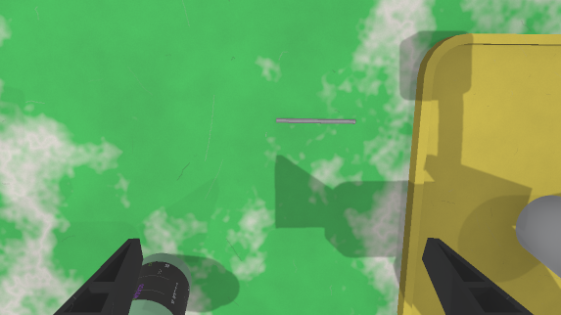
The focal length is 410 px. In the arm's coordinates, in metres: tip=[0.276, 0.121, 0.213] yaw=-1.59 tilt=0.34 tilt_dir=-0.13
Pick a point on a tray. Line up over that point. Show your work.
Tray: pixel (481, 171)
Going straight down, the gripper lands at: (257, 159)
Gap right in the image ≈ 0.166 m
Gap up in the image ≈ -0.011 m
Image right, in the arm's axes = (cos(yaw), sin(yaw)) = (cos(-1.59), sin(-1.59)) = (-0.019, -1.000)
Image up, in the arm's axes = (-sin(yaw), cos(yaw)) = (1.000, -0.019)
Move = gap right * image right + gap up * image up = 0.166 * (-0.019, -1.000) + (-0.011) * (1.000, -0.019) = (-0.014, -0.166) m
Goal = tip + move = (0.276, 0.121) + (-0.014, -0.166) = (0.262, -0.045) m
Distance to move = sqrt((-0.014)^2 + (-0.166)^2) = 0.167 m
Lined up before the move (within 0.02 m)? 0.167 >= 0.02, so no
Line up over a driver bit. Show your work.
Driver bit: pixel (315, 120)
Going straight down, the gripper lands at: (257, 159)
Gap right in the image ≈ 0.041 m
Gap up in the image ≈ 0.028 m
Image right, in the arm's axes = (cos(yaw), sin(yaw)) = (cos(-1.59), sin(-1.59)) = (-0.019, -1.000)
Image up, in the arm's axes = (-sin(yaw), cos(yaw)) = (1.000, -0.019)
Move = gap right * image right + gap up * image up = 0.041 * (-0.019, -1.000) + 0.028 * (1.000, -0.019) = (0.027, -0.042) m
Goal = tip + move = (0.276, 0.121) + (0.027, -0.042) = (0.303, 0.079) m
Distance to move = sqrt(0.027^2 + (-0.042)^2) = 0.050 m
Lined up before the move (within 0.02 m)? 0.050 >= 0.02, so no
